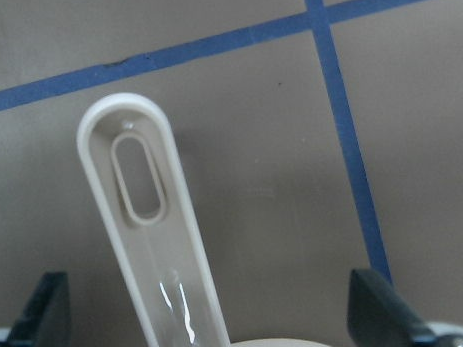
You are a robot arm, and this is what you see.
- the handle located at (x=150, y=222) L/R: Left
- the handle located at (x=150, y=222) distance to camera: 0.249 m
